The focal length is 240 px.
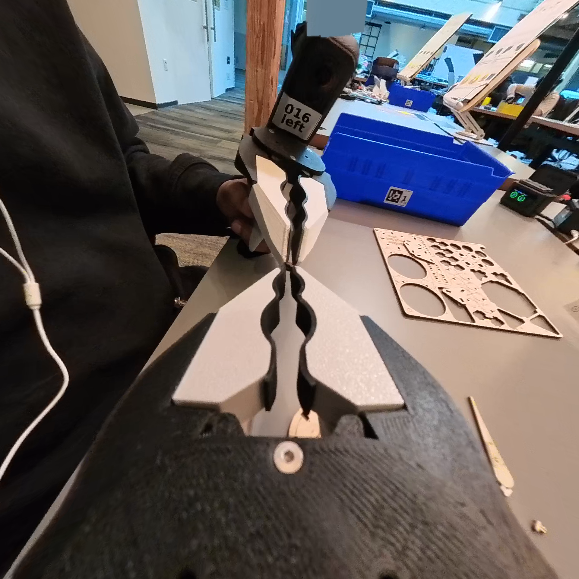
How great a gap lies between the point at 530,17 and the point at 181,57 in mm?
4305

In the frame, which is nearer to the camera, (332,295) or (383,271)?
(332,295)

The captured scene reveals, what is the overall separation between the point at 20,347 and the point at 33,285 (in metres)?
0.038

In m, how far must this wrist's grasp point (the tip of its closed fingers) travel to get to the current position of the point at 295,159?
0.115

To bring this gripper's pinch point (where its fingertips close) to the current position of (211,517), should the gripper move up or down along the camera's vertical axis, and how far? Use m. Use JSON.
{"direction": "down", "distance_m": 0.054}

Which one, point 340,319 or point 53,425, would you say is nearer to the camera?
point 340,319

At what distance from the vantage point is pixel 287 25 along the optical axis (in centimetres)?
431.1

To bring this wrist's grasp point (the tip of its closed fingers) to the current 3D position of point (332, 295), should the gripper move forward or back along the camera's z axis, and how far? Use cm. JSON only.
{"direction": "back", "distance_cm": 4.7}

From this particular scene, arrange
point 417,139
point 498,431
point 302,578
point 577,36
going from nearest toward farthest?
point 302,578 < point 498,431 < point 417,139 < point 577,36

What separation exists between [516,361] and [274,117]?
332mm

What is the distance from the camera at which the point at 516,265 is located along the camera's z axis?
1.226ft

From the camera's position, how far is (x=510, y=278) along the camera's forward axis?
1.113 ft

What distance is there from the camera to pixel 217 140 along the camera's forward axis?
9.370 feet

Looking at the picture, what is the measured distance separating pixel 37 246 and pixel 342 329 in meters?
0.210

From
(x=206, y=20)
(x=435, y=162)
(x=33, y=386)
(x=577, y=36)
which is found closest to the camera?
(x=33, y=386)

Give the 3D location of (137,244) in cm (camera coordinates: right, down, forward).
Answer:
(-15.5, -4.6, 24.8)

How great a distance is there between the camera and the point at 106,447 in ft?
0.180

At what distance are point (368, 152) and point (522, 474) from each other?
0.408m

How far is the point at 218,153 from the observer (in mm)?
2575

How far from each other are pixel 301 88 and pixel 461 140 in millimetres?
1079

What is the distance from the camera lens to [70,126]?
195 mm

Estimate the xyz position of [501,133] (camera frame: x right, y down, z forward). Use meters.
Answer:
(2.877, -2.113, 3.290)

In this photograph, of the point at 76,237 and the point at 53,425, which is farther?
the point at 76,237

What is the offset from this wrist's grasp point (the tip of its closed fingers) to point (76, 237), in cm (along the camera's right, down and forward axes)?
(-16.9, -2.7, 4.0)

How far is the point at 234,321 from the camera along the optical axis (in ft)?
0.298

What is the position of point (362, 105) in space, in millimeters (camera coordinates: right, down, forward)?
(365, -923, 1222)

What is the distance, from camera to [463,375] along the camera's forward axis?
8.67 inches
